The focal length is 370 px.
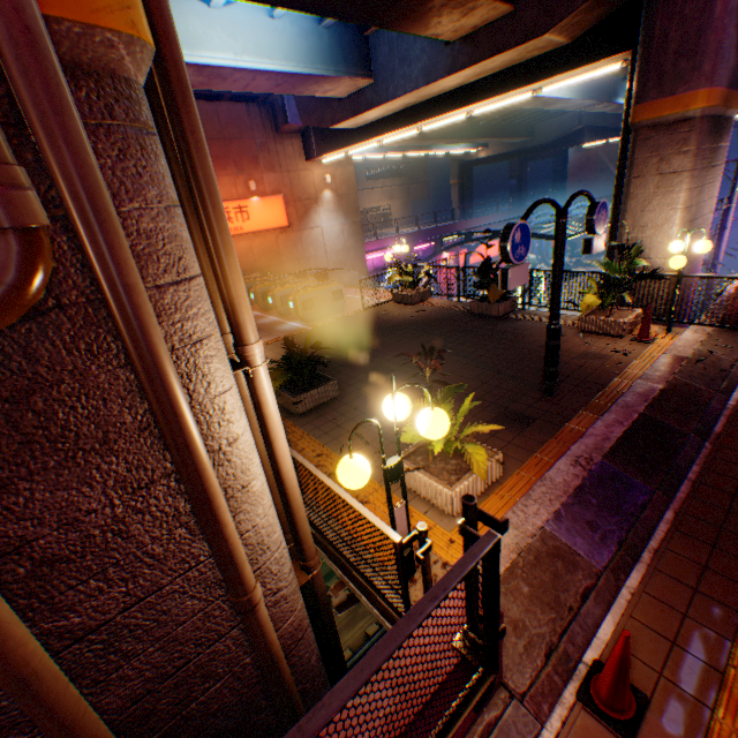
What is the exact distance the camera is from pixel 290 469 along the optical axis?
360 cm

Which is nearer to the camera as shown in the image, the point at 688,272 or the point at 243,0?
the point at 243,0

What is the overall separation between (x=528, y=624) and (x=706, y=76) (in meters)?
10.9

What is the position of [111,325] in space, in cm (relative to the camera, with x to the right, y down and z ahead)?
(-143, -24, 204)

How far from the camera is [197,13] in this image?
958 cm

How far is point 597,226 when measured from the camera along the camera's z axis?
6.41 m

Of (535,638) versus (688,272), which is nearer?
(535,638)

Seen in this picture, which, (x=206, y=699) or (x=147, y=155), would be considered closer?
(x=147, y=155)

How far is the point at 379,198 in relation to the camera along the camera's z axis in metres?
54.6

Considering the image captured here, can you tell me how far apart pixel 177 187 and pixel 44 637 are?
3.14 metres

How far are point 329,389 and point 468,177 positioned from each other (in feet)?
164

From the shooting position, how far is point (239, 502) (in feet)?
9.32

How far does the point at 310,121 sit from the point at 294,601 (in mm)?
18695

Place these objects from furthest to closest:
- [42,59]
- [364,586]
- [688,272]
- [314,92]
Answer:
[314,92]
[688,272]
[364,586]
[42,59]

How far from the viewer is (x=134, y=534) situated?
238 cm

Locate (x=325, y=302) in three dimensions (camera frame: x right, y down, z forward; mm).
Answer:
(-1631, -2500, 13914)

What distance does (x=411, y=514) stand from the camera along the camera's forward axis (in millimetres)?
4715

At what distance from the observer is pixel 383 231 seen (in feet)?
177

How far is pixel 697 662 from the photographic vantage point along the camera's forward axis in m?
3.11

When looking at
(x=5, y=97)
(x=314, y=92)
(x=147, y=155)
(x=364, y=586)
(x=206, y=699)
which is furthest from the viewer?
(x=314, y=92)

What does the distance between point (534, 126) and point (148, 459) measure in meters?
48.1

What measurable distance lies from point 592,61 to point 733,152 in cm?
9165

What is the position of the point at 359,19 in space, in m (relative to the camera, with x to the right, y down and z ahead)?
(-0.23, -8.23, 8.68)
